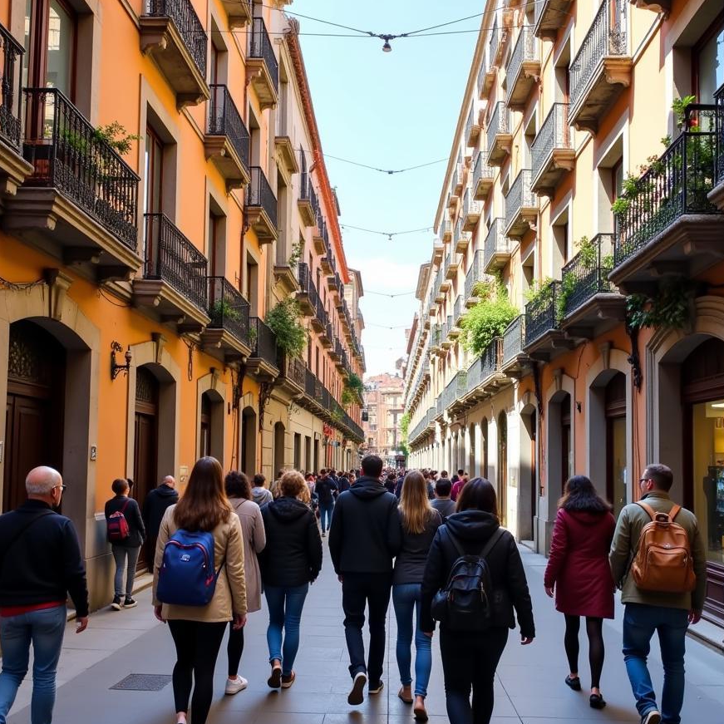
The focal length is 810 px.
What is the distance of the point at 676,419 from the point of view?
10.5 metres

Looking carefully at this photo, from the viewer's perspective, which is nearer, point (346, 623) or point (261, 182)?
point (346, 623)

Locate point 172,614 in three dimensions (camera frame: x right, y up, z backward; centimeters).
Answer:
(-117, -156, -499)

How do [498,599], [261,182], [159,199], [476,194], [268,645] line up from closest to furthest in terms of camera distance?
[498,599], [268,645], [159,199], [261,182], [476,194]

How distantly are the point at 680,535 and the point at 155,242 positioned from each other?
9129 mm

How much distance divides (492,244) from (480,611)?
63.3 ft

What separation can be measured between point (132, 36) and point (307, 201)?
55.2 feet

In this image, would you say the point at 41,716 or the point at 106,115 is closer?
the point at 41,716

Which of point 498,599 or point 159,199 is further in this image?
point 159,199

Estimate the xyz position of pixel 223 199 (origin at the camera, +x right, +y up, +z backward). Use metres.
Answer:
(-2.86, 3.36, -16.85)

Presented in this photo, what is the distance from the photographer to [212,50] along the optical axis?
1649 centimetres

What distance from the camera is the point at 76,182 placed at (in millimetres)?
8628

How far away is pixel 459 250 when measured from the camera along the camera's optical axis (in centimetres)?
3225

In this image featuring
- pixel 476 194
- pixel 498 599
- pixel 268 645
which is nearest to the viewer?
pixel 498 599

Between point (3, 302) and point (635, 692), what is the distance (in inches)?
250

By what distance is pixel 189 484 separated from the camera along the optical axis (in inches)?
206

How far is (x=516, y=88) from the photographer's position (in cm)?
1920

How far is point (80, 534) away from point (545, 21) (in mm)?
13134

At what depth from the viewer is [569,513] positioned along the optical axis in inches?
251

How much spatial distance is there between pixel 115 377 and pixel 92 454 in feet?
4.38

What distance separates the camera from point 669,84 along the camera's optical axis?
10.4m

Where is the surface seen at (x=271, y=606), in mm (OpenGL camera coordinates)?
(-747, -2016, -6638)

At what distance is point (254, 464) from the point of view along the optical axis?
67.6 ft
